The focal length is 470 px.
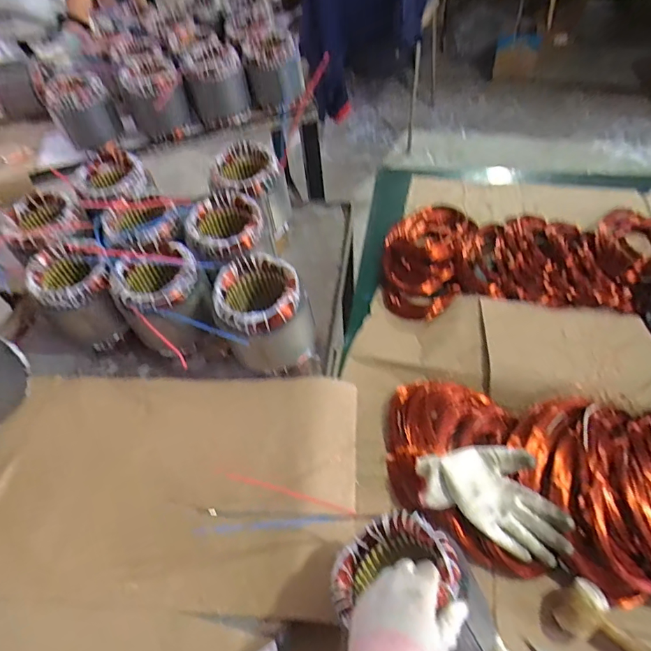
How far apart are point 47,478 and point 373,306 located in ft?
2.183

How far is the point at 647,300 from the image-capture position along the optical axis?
0.930 m

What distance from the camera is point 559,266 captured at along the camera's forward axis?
0.986 metres

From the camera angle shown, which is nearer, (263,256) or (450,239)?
(263,256)

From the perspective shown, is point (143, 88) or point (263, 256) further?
point (143, 88)

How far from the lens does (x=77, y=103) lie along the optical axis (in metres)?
1.216

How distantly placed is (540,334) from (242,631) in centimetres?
67.3

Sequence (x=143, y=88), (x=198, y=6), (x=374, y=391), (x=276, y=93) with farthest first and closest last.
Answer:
(x=198, y=6) → (x=276, y=93) → (x=143, y=88) → (x=374, y=391)

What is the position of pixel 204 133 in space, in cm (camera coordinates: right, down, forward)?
(-35.7, -56.6, 137.2)

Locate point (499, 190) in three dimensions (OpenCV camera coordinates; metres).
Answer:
(0.445, -0.347, 1.197)

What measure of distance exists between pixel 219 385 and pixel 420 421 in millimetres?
356

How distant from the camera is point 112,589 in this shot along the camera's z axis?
2.102ft

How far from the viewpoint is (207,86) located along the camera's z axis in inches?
49.93

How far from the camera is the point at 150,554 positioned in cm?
66.4

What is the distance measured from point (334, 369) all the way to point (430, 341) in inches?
7.55

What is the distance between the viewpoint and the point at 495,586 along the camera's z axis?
2.131 ft

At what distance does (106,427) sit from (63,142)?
3.144ft

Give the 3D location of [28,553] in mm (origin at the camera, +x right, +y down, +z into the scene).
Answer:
(-434, 333, 681)

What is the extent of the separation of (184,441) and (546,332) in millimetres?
670

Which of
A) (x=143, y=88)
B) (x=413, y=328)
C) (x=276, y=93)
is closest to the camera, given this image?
(x=413, y=328)

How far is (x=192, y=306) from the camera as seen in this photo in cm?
80.5

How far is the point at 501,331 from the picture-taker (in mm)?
856

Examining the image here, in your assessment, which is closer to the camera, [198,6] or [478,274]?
[478,274]
